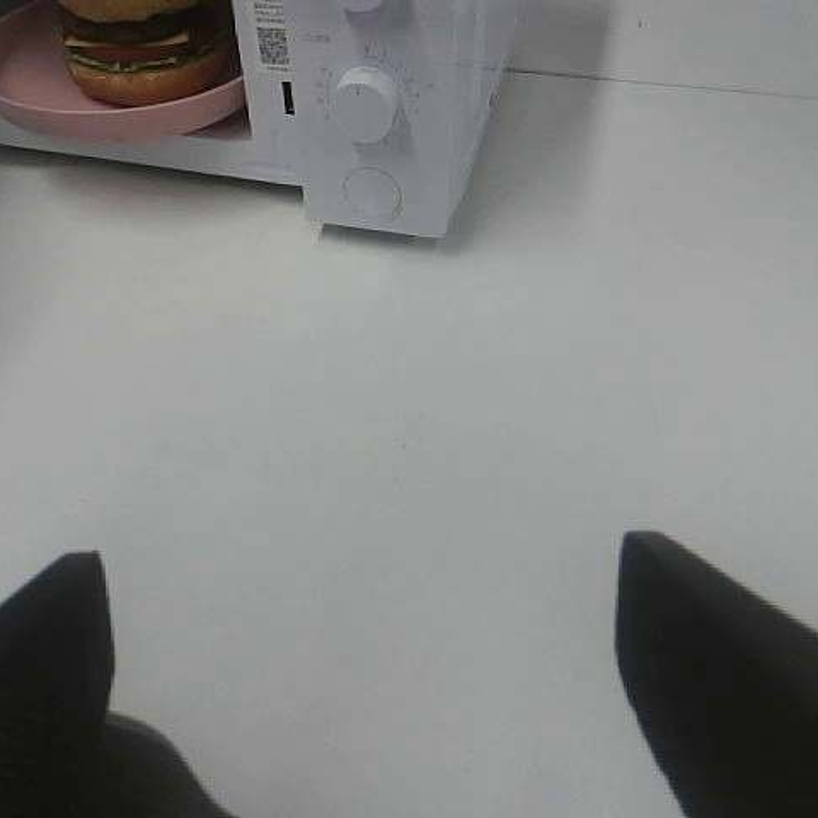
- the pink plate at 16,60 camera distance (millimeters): 623
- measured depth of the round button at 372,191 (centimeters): 51.8
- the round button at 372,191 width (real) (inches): 1.3
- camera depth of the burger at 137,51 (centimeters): 51.9
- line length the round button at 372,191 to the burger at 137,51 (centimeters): 16.5
